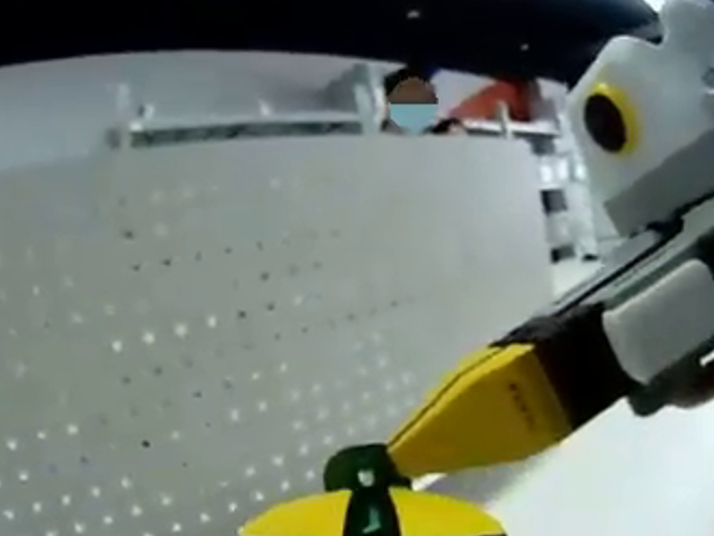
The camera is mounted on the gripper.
hey which is further back, point (541, 72) or point (699, 124)
Return JSON.
Answer: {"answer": "point (541, 72)"}
I'm trying to figure out how much farther back the green hook at (361, 474) is than point (315, 508). Any idea, in cm? Return JSON.
Answer: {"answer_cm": 2.4}
What is the depth value of point (343, 57), in cm? Return JSON.
Answer: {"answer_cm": 344.0}
What's the depth of point (396, 287) in this frame, in cm? Return JSON.
Answer: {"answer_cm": 45.0}
distance camera the pegboard at (205, 374)
Report lengths in cm. Return JSON.
Answer: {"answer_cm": 33.7}
Estimate depth: point (16, 309). Report lengths in cm. Return JSON.
Answer: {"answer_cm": 25.8}
